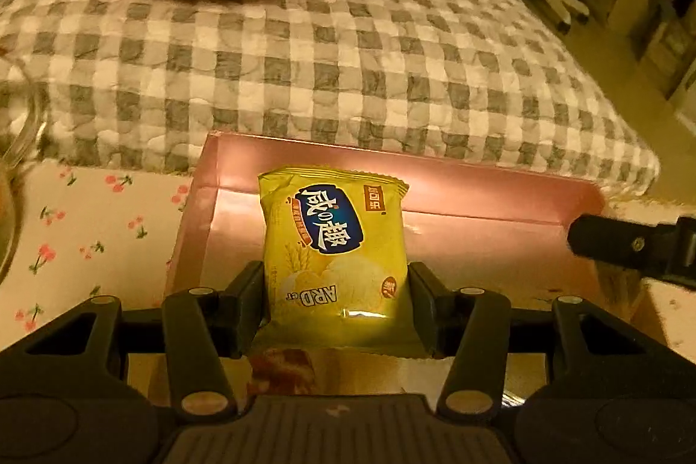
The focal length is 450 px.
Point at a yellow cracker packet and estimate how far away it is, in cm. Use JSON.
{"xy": [334, 254], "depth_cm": 14.8}
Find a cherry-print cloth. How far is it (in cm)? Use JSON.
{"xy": [97, 230], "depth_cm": 22.6}
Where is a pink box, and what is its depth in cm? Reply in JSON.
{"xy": [488, 227], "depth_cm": 28.4}
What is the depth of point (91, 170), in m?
0.250
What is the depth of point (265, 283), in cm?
14.1
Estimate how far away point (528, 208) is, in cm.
28.4
